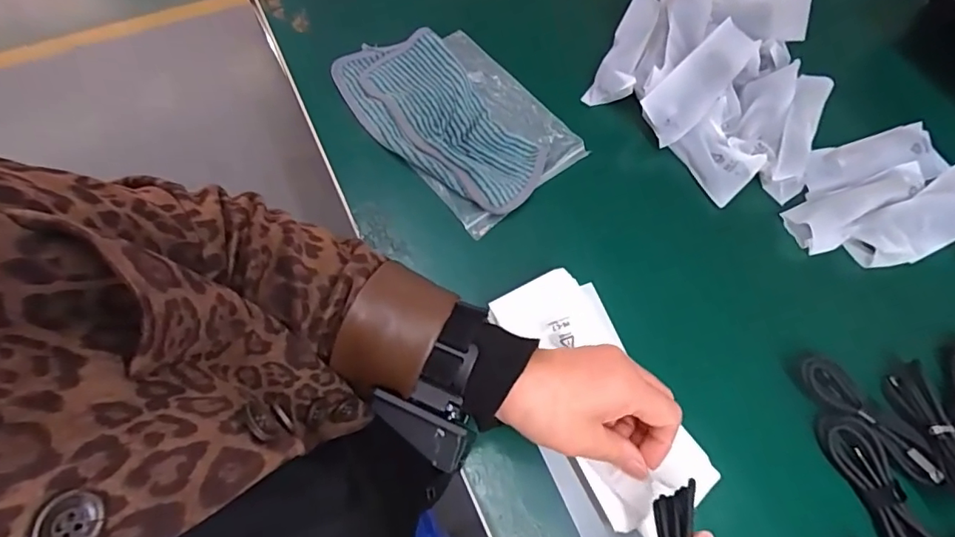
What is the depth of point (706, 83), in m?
0.519
